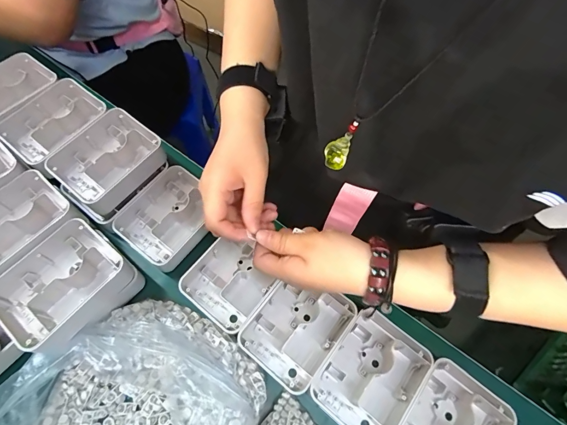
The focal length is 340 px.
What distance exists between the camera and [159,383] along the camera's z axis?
0.368 metres

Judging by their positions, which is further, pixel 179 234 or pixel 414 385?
pixel 179 234

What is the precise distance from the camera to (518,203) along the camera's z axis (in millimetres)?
192

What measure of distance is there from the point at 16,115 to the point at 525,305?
0.604 metres

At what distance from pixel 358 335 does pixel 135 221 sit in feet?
1.117

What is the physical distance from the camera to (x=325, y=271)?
0.265 metres

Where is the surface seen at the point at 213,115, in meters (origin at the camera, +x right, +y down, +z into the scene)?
(-0.214, -0.295, 1.019)

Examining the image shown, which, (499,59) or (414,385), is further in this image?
(414,385)

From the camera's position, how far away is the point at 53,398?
1.188 feet

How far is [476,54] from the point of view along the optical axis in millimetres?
157

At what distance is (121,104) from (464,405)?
80.6 centimetres

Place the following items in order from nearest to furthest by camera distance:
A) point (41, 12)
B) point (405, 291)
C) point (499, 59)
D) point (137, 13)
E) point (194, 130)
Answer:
1. point (499, 59)
2. point (405, 291)
3. point (41, 12)
4. point (137, 13)
5. point (194, 130)

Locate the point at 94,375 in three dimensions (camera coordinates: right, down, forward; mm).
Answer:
(-214, 184, 371)

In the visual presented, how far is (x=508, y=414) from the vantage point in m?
0.381

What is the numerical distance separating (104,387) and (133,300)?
0.102 meters

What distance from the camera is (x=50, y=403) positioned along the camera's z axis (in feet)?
1.178

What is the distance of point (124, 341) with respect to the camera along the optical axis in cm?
36.7

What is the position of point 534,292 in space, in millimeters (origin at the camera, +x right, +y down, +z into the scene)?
(171, 55, 241)

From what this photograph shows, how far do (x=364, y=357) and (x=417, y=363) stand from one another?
0.062 meters

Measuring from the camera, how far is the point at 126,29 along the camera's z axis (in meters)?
0.664

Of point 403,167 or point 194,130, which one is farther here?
point 194,130

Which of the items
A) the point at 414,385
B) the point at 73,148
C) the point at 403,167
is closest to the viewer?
the point at 403,167

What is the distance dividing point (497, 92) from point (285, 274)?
0.625 feet
